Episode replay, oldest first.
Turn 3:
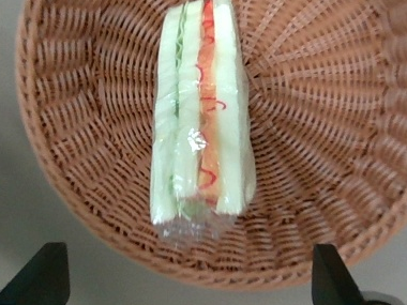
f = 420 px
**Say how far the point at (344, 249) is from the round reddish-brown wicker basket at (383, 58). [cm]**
13.5 centimetres

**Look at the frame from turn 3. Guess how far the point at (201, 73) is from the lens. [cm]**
23.9 centimetres

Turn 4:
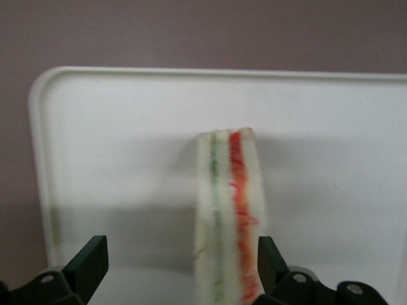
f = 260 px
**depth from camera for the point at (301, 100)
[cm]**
24.0 centimetres

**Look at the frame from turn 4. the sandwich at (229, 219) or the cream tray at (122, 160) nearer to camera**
the sandwich

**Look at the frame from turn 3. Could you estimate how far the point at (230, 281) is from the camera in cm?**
31.1 centimetres

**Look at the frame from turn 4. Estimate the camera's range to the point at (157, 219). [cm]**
25.4 centimetres

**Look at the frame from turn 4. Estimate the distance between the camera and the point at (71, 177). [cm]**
24.2 centimetres

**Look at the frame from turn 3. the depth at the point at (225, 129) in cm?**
22.6 centimetres

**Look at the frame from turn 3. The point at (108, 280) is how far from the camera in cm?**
39.8 centimetres

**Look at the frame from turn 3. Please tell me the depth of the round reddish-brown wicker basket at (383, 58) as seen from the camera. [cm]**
27.9 centimetres

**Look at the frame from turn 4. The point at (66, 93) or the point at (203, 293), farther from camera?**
the point at (66, 93)

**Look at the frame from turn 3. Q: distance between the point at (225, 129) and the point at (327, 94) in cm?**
10.2 centimetres

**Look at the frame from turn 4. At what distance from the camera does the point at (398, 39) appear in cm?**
23.4 centimetres

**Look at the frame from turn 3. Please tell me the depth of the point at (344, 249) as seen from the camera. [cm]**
28.4 centimetres

